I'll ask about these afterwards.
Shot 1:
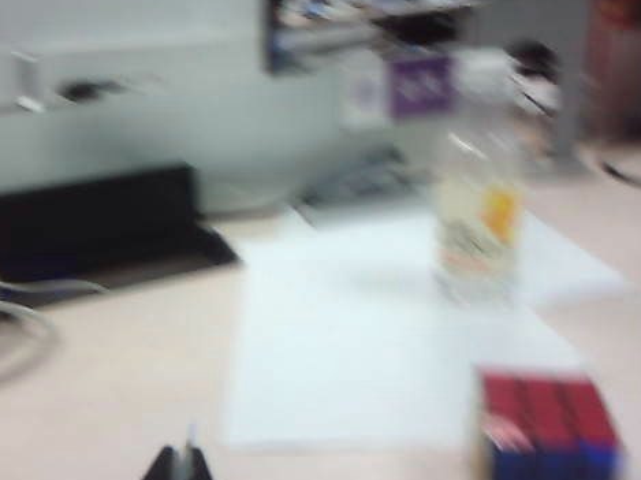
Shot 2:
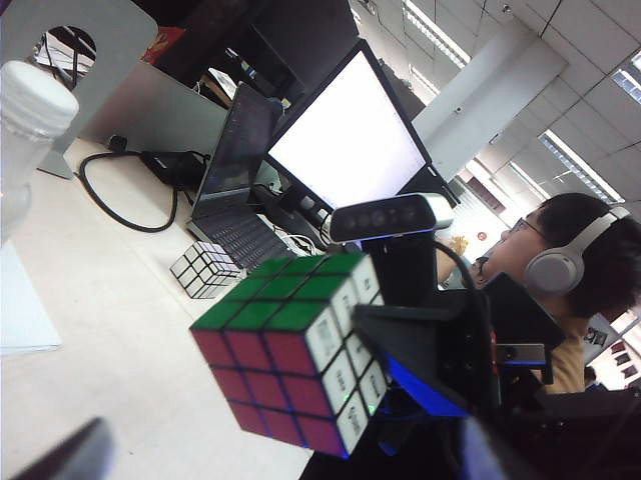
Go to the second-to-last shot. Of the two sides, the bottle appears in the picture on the right.
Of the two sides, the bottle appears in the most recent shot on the left.
